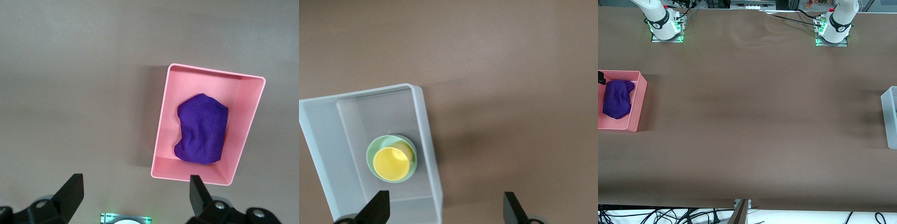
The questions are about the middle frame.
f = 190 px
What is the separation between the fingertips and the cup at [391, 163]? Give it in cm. 30.2 centimetres
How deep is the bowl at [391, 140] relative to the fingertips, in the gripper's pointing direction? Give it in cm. 30.6 centimetres
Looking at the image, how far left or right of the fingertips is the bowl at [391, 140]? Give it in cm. left by 15.8 centimetres
